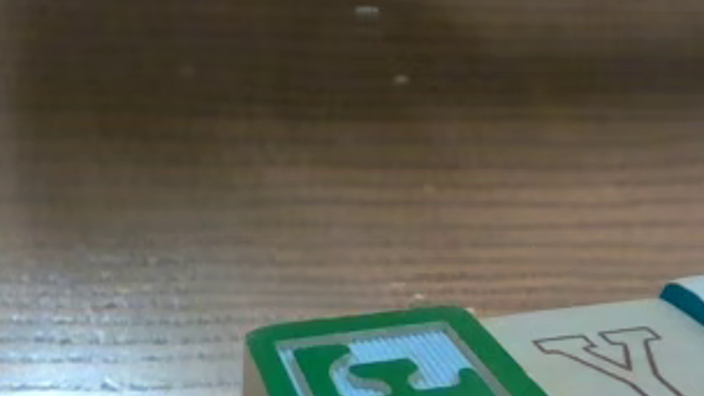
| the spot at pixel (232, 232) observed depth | 16.9 centimeters |
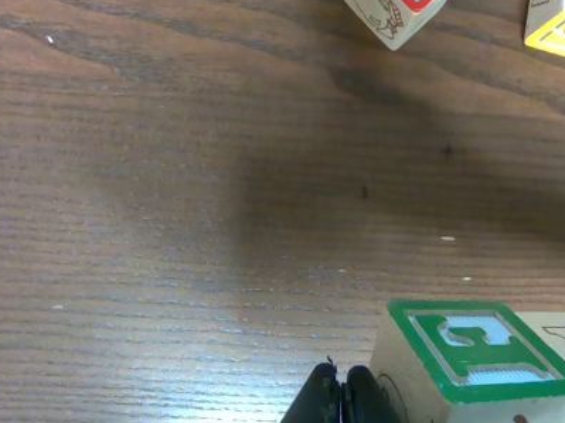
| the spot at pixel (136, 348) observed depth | 16.8 centimeters |
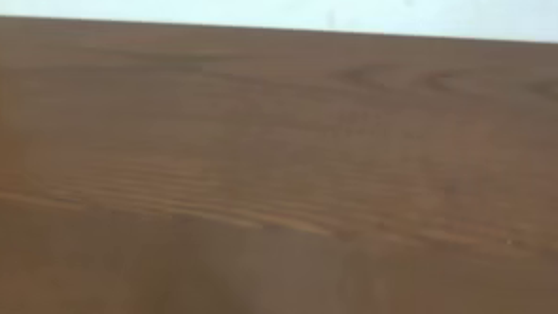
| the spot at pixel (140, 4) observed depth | 76.9 centimeters |
